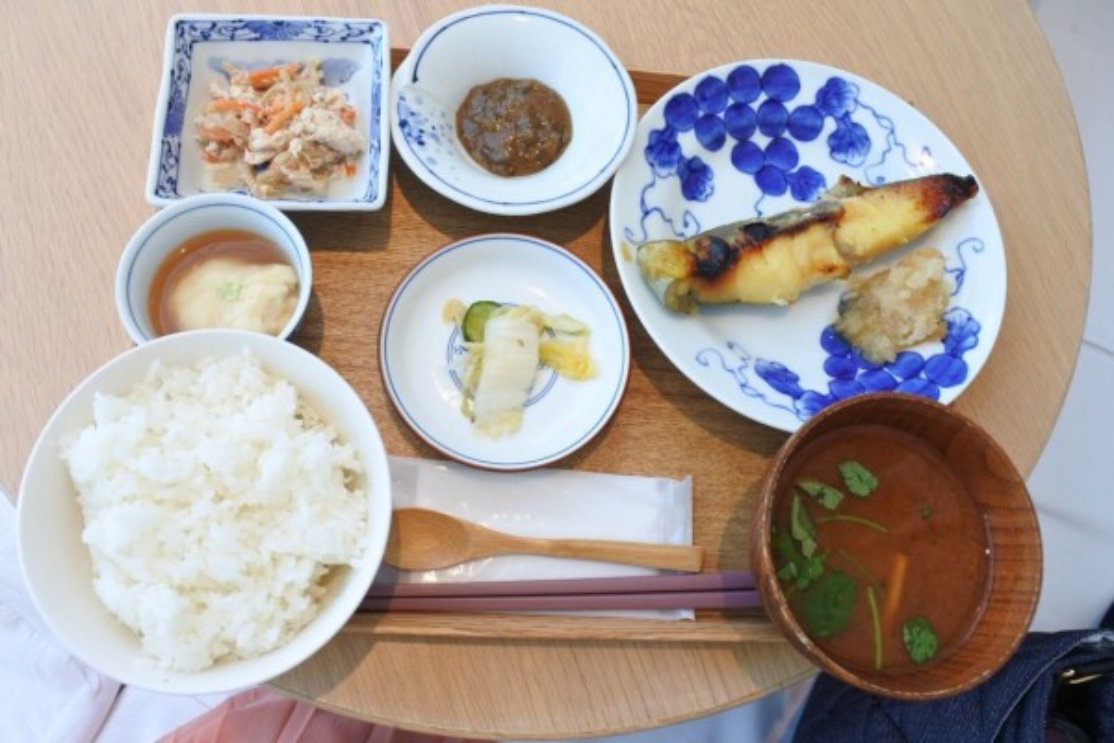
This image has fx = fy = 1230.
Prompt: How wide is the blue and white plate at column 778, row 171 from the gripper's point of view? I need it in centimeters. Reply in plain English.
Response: The blue and white plate at column 778, row 171 is approximately 18.8cm in width.

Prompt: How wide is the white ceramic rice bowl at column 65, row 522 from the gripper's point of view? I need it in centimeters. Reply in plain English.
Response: The white ceramic rice bowl at column 65, row 522 is approximately 13.2cm in width.

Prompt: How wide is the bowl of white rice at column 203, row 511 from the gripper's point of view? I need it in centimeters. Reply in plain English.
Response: The bowl of white rice at column 203, row 511 is approximately 13.5cm in width.

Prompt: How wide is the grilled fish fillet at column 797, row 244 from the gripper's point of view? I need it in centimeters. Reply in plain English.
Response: The grilled fish fillet at column 797, row 244 is approximately 3.2cm in width.

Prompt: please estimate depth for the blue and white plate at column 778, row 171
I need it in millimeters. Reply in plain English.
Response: Measured from the camera, the blue and white plate at column 778, row 171 is 569mm away.

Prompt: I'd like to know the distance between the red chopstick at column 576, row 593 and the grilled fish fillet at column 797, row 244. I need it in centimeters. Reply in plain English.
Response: Measured point to point, the red chopstick at column 576, row 593 and the grilled fish fillet at column 797, row 244 are 18.1cm apart.

